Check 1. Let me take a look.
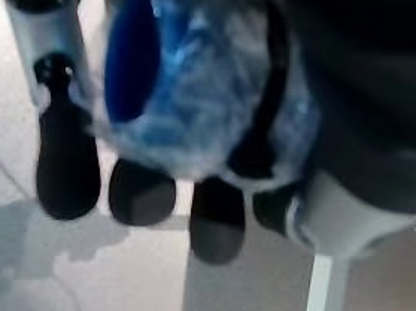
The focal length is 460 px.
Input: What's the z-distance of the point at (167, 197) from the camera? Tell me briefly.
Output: The camera is 14.4 cm from the point at (167, 197).
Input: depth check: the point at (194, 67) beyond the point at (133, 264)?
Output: No
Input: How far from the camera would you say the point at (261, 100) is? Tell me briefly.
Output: Its depth is about 9.3 cm.
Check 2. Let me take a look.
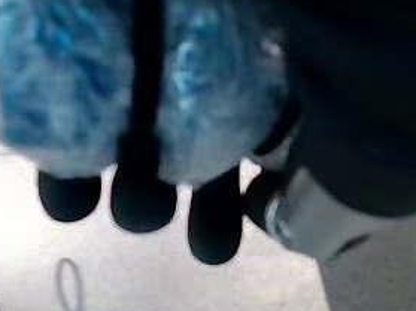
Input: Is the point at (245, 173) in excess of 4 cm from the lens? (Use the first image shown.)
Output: Yes
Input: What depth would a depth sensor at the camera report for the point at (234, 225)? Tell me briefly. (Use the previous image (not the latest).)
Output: Around 14.5 cm.
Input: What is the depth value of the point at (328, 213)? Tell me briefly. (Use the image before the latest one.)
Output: That's 10.2 cm.
